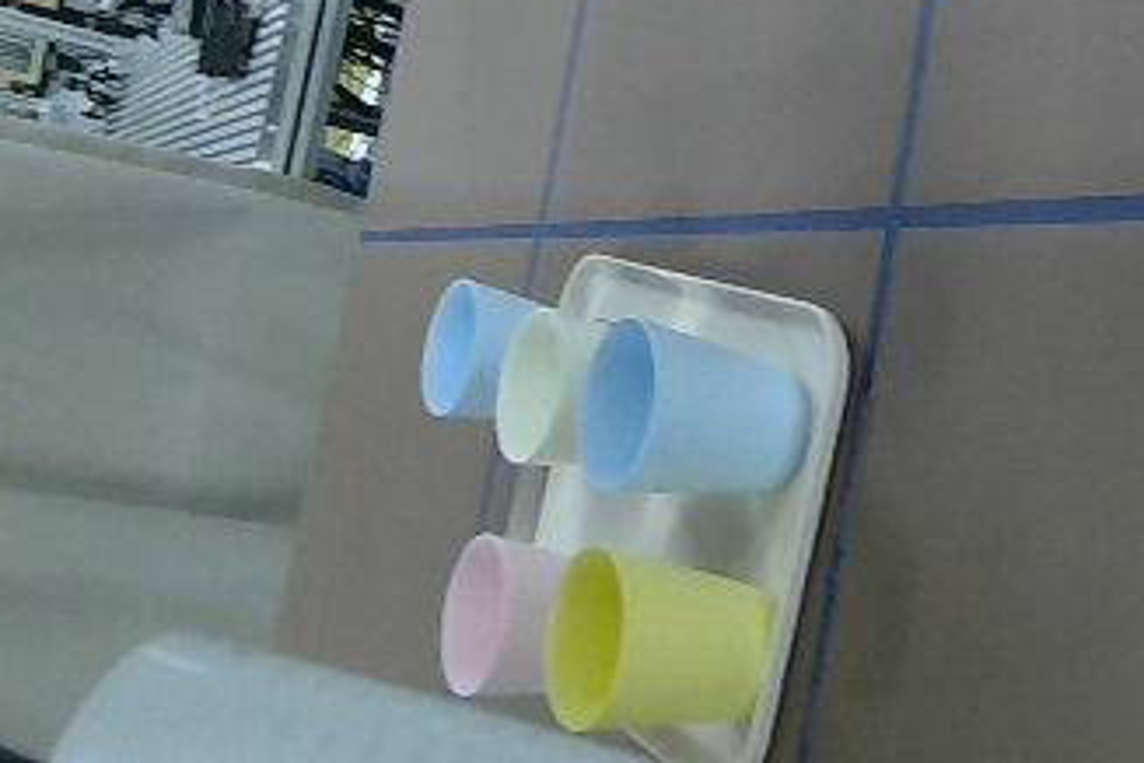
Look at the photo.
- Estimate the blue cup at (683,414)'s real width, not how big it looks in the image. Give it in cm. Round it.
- ~6 cm
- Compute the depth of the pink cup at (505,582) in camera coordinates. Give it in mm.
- ~751 mm
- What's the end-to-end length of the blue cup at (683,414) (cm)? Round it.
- ~10 cm
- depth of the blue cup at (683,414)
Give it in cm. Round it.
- ~67 cm
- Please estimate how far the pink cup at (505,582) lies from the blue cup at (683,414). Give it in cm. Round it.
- ~15 cm
